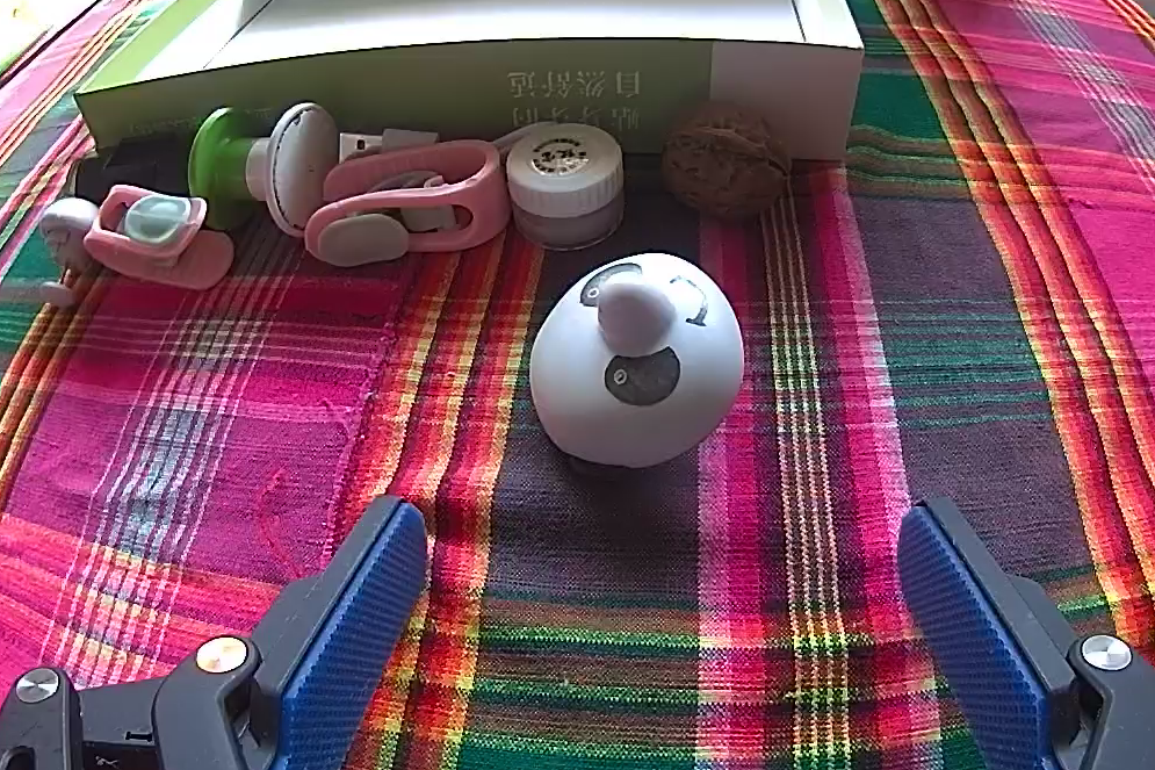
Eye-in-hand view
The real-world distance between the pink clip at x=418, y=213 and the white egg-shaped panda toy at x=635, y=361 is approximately 7.1 cm.
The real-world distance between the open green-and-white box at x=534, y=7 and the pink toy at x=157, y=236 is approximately 16.4 cm.
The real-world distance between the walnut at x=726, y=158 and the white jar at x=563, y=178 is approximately 3.7 cm.
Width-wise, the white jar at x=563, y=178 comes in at 2.6 cm.
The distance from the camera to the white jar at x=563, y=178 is 15.4 cm.
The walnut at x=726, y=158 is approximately 2.8 cm in width.
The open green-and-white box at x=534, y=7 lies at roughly 25.0 cm from the camera.
